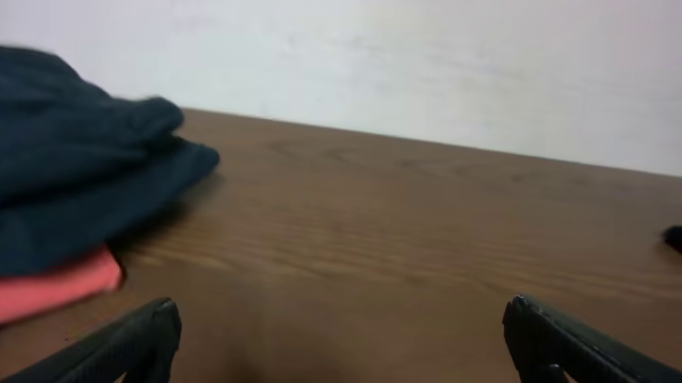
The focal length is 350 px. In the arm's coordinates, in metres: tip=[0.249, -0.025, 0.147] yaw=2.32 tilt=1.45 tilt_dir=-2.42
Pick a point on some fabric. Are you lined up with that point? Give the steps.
Fabric: at (32, 294)
Going straight down, the gripper lands: below the image
Offset right in the image: about -0.185 m
Offset up in the image: about 0.094 m
Image right, in the arm's axes = (cos(yaw), sin(yaw)) = (cos(2.32), sin(2.32)) = (-0.681, 0.732)
Image up, in the arm's axes = (-sin(yaw), cos(yaw)) = (-0.732, -0.681)
Move = offset right * image right + offset up * image up = -0.185 * (-0.681, 0.732) + 0.094 * (-0.732, -0.681) = (0.057, -0.199) m
New position = tip + move = (0.249, -0.025) + (0.057, -0.199) = (0.306, -0.224) m
Distance to move = sqrt(0.057^2 + (-0.199)^2) = 0.207 m
Lined up (within 0.02 m)? 0.207 >= 0.02, so no
